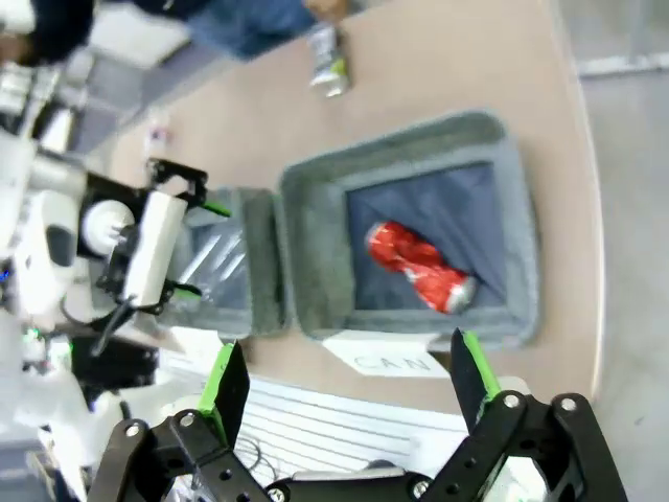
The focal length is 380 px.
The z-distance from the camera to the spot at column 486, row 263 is 41.1 centimeters.
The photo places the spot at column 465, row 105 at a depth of 43.7 centimeters.
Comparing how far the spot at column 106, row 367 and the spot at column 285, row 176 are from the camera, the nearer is the spot at column 285, row 176.
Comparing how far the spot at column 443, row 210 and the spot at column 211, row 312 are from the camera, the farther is the spot at column 211, row 312.
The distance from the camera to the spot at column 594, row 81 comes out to 95.4 centimeters.
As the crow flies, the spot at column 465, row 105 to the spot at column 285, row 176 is 24.5 centimeters.
